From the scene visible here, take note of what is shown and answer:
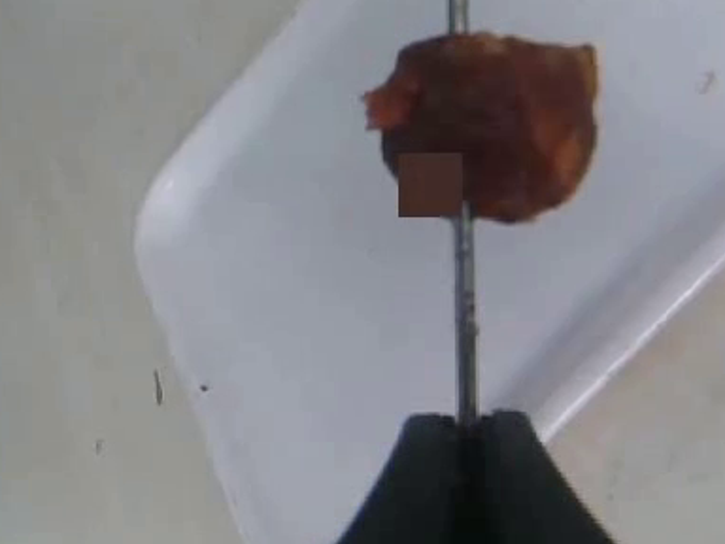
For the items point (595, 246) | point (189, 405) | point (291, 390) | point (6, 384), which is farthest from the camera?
point (6, 384)

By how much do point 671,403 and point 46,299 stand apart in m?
0.28

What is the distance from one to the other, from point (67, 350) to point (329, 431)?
0.495 ft

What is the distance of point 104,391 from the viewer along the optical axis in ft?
1.15

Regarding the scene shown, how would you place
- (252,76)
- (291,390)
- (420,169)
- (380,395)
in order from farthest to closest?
(252,76) → (291,390) → (380,395) → (420,169)

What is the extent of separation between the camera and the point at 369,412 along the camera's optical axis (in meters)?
0.26

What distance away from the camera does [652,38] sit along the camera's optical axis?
239 mm

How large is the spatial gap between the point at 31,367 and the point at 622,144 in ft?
0.85

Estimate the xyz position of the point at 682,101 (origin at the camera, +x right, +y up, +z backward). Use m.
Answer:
(0.080, 0.043, -0.226)

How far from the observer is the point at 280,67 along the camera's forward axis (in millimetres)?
340

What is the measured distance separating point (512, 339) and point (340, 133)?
0.11 meters

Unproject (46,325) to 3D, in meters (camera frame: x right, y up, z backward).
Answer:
(-0.126, -0.021, -0.392)

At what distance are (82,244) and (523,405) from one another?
0.23 meters

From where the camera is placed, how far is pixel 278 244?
1.021ft

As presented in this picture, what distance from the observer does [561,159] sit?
0.329 ft

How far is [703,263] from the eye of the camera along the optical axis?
202 millimetres

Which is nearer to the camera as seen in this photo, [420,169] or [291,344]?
[420,169]

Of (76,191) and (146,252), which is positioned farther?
(76,191)

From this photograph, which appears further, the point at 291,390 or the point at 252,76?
the point at 252,76

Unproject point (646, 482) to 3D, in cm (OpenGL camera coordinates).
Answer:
(6.2, -4.6, -20.3)

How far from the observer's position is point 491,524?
0.09 m

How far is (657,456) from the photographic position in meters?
0.20

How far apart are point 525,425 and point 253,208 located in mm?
227
